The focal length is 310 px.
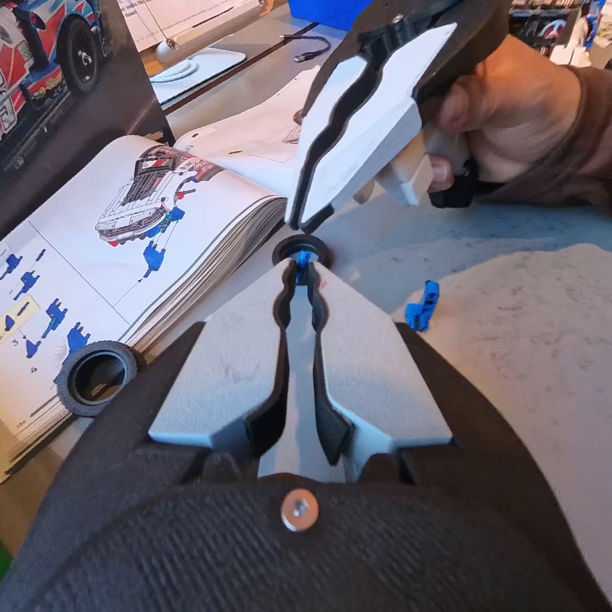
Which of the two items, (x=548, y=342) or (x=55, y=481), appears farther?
(x=548, y=342)

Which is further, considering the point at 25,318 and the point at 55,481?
the point at 25,318

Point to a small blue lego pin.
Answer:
[302, 266]

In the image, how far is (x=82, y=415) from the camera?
0.170 m

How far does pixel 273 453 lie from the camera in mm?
171

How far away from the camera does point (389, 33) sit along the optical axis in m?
0.148

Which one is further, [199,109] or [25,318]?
[199,109]

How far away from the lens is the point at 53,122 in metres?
0.273

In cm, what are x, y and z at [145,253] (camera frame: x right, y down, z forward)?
(-12.1, -4.1, 23.2)

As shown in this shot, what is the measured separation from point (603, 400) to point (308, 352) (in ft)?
0.522

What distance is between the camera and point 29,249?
257 mm

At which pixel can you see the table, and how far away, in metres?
(534, 363), 0.181 metres

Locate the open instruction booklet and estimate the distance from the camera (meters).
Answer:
(141, 243), 0.237 meters

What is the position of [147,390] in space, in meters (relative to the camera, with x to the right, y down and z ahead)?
(-0.038, 0.020, 0.075)

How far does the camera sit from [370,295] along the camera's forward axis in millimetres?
220

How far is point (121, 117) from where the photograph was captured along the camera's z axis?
1.024 feet

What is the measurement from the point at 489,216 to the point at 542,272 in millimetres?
61

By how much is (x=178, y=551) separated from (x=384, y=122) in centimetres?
14.0

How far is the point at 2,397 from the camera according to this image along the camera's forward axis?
19.6cm

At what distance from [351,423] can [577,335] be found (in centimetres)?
19.2
